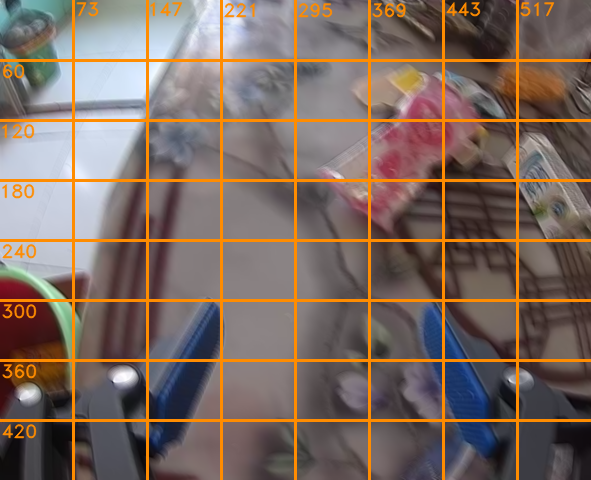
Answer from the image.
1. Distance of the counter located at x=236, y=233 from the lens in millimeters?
278 mm
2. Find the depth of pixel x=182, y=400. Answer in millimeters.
84 mm
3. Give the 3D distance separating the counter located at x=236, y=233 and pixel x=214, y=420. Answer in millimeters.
142 mm
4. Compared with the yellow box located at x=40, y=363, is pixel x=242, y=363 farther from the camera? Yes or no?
No
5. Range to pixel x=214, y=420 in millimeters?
211 mm
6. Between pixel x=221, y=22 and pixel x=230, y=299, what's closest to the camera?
Pixel x=230, y=299
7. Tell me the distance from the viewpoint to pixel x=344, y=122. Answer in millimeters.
354 mm
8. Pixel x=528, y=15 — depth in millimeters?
337 mm
